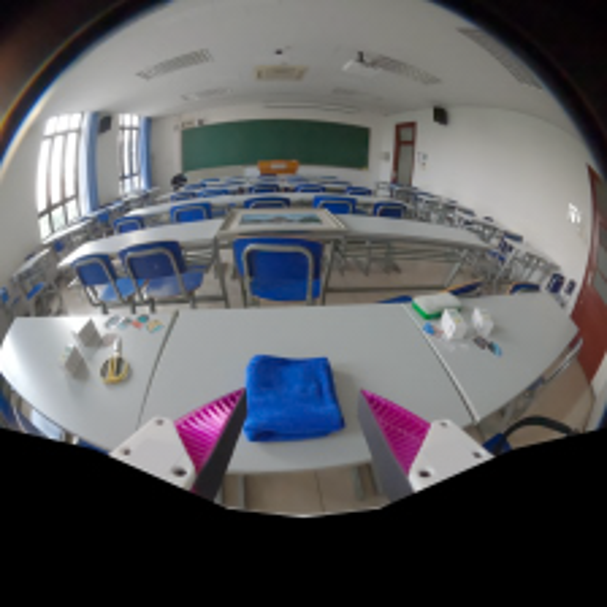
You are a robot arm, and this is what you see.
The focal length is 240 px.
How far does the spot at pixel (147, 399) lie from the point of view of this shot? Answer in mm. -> ~336 mm.
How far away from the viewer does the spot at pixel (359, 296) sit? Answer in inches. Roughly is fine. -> ~80 in.
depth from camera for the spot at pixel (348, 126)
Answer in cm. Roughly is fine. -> ~550 cm.
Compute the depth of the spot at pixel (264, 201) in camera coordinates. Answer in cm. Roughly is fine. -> ~179 cm.
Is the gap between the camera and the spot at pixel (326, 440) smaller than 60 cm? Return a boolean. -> True
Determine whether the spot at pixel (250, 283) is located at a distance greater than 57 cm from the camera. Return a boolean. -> True
